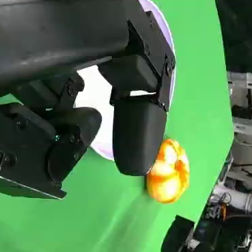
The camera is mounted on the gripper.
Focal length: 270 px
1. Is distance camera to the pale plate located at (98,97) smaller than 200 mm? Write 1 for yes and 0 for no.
0
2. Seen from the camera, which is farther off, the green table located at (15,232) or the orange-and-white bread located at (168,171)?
orange-and-white bread
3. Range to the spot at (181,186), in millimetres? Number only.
439
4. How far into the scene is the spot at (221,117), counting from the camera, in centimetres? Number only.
68.4
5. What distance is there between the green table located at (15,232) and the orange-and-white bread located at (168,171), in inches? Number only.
9.3
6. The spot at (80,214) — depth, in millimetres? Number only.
323
